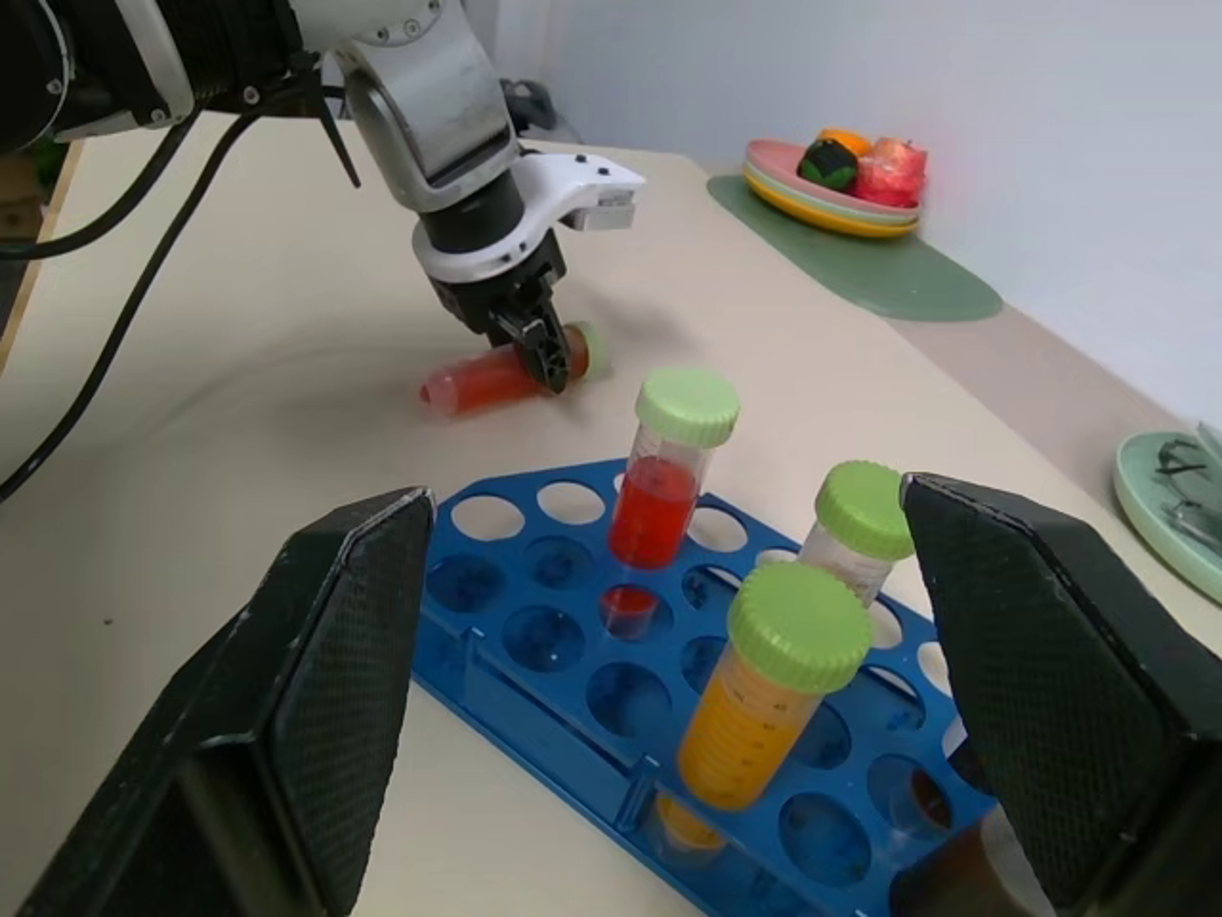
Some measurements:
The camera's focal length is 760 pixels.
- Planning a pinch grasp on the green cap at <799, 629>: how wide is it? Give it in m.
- approx. 0.033 m
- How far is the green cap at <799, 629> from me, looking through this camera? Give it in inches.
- approx. 7.1 in
